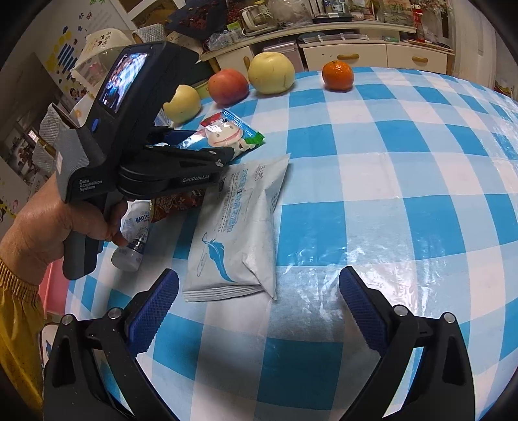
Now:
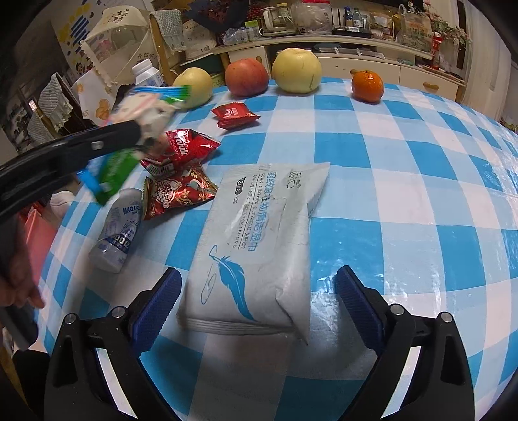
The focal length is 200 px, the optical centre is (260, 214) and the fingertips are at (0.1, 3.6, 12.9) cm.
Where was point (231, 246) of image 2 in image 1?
[216, 231]
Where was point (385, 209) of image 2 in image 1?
[350, 189]
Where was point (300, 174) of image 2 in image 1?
[264, 167]
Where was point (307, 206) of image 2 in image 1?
[265, 192]
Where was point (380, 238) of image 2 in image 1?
[343, 215]
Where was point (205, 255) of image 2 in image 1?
[199, 241]
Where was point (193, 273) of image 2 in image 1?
[191, 256]
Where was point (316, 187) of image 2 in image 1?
[275, 176]
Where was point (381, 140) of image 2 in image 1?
[350, 125]
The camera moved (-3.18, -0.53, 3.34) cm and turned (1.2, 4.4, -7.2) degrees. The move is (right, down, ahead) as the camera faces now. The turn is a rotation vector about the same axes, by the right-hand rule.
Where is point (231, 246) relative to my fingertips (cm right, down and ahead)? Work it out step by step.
Same point in image 1: (216, 231)
Lens distortion: small
Without the rotation = (216, 231) rotated by (-1.2, -4.4, 7.2) degrees = (197, 229)
Parallax in x = 197 − 231 = -34 px
Pixels from centre = 197 − 260 = -63 px
Depth = (focal length × move right − pixels from centre × move ahead) / parallax = (200 × (-3.18) − (-63) × 3.34) / (-34) = (-636 − (-210.42)) / (-34) = -425.58 / (-34) = 12.5 cm
Right of the camera = (x − centre x) × depth / focal length = (231 − 260) × 12.5 / 200 = -1.8 cm
Down from the camera = (y − centre y) × depth / focal length = (246 − 214) × 12.5 / 200 = 2.0 cm
From the fingertips = (right, down, depth) − fingertips = (-1.8, 2.0, 12.5) − (0.1, 3.6, 12.9) = (-1.9, -1.6, -0.4) cm
If I closed now, would that point be between the fingertips? maybe
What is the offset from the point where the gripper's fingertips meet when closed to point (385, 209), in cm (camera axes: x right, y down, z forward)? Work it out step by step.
Same point in image 1: (350, 189)
Lens distortion: too large to triangulate
Depth by eye ≈ 13.7 cm
Right of the camera ≈ 9.9 cm
Down from the camera ≈ -0.4 cm
From the fingertips = (right, down, depth) − fingertips = (9.9, -0.4, 13.7) − (0.1, 3.6, 12.9) = (9.8, -4.0, 0.8) cm
If I closed now, would that point be between the fingertips? no
